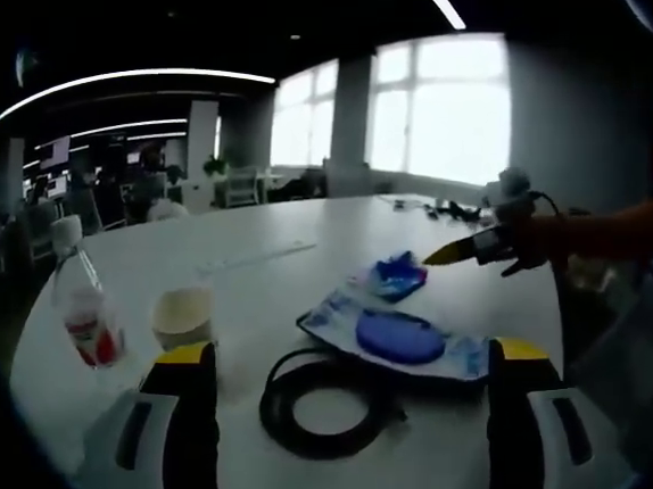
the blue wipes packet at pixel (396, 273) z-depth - 42.5 cm.
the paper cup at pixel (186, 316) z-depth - 19.7 cm.
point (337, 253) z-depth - 56.0 cm.
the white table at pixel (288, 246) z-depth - 59.3 cm.
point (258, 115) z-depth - 454.5 cm.
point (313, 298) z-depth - 36.9 cm.
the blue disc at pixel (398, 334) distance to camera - 25.4 cm.
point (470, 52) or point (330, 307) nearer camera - Point (330, 307).
